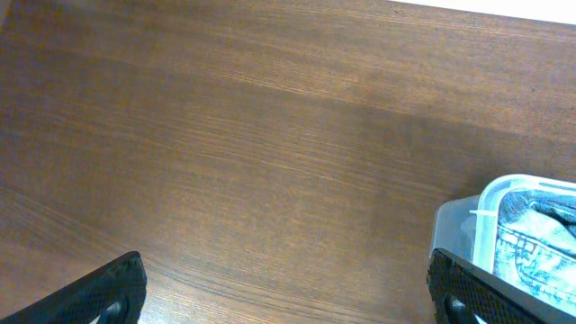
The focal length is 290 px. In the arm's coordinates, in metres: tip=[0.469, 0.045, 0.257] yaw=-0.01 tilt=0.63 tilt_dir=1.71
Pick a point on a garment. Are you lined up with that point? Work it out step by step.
Garment: at (535, 255)
Spot straight below the gripper: (309, 225)
Offset right in the picture ≈ 0.173 m
Offset up in the picture ≈ -0.013 m
Picture right, in the arm's axes = (cos(yaw), sin(yaw)) = (cos(-0.01), sin(-0.01)) = (1.000, -0.010)
Picture up, in the arm's axes = (-sin(yaw), cos(yaw)) = (0.010, 1.000)
Move = offset right * picture right + offset up * picture up = 0.173 * (1.000, -0.010) + (-0.013) * (0.010, 1.000) = (0.173, -0.015) m
New position = tip + move = (0.469, 0.045) + (0.173, -0.015) = (0.642, 0.030) m
Length of the move = sqrt(0.173^2 + (-0.015)^2) = 0.174 m
Lined up (within 0.02 m)? 0.174 >= 0.02, so no
